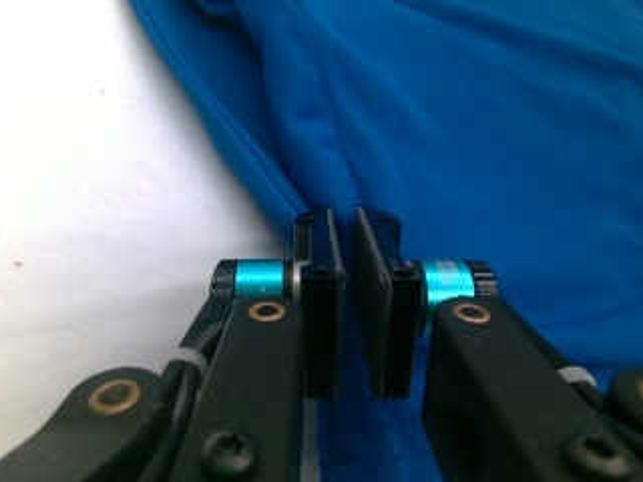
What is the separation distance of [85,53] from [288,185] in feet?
0.263

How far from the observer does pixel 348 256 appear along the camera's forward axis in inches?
4.06

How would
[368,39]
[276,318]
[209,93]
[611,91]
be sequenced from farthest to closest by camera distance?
[611,91] > [368,39] > [209,93] > [276,318]

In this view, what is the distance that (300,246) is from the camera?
3.66 inches

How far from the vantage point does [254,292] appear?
0.082m

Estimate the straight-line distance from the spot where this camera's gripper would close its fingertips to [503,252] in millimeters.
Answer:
47

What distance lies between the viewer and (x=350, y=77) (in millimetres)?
137

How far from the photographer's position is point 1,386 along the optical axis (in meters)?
0.085

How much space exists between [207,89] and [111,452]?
0.099m

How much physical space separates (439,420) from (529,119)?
0.135m

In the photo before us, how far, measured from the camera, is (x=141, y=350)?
0.315 feet

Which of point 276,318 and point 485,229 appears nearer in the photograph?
point 276,318

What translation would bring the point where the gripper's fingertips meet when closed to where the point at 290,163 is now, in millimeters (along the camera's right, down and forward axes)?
(-14, -22, 1)

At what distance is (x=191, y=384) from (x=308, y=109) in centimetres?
8.3

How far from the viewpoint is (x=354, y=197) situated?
112 mm

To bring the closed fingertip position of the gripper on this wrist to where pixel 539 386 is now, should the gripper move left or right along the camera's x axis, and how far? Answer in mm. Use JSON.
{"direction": "right", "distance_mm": 23}

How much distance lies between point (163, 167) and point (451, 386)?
3.64 inches

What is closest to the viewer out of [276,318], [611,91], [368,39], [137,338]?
[276,318]

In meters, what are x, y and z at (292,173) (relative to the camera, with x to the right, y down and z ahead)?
(-0.008, -0.017, 0.112)

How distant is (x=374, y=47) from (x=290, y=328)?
4.90 inches

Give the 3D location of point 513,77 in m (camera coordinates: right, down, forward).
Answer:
(0.076, -0.065, 0.176)

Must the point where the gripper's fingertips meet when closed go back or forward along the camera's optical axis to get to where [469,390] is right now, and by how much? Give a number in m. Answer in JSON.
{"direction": "back", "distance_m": 0.050}

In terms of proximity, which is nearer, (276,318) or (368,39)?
(276,318)

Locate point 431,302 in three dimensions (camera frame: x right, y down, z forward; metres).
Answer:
(0.020, 0.011, 0.082)

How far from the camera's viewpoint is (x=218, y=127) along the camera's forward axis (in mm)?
116

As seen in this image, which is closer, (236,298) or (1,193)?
(236,298)

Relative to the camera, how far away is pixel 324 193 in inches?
4.26
